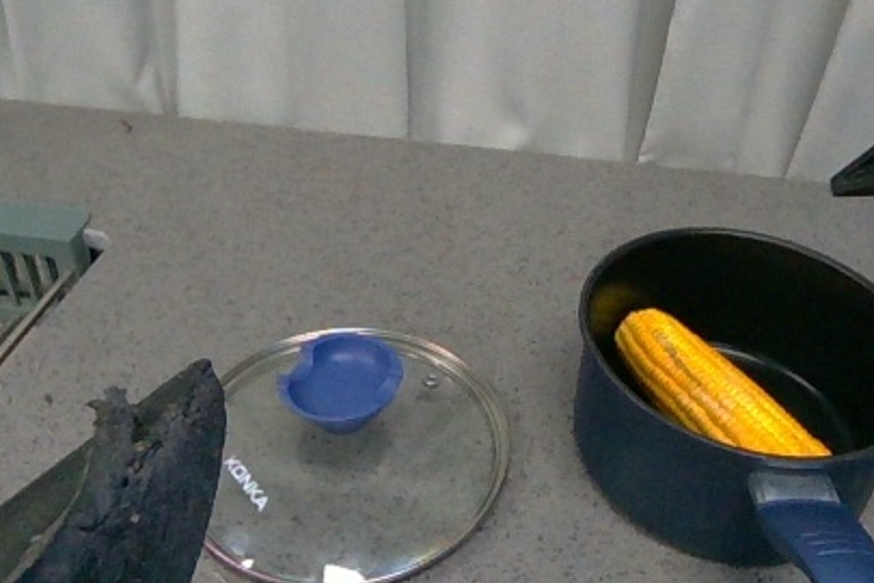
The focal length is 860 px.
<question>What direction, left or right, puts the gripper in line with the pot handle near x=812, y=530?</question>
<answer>right</answer>
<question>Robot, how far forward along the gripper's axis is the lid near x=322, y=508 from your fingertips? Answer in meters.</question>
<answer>0.214</answer>
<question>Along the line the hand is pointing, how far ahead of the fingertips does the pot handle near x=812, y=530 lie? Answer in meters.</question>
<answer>0.142</answer>
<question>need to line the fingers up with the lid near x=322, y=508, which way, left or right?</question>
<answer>left</answer>
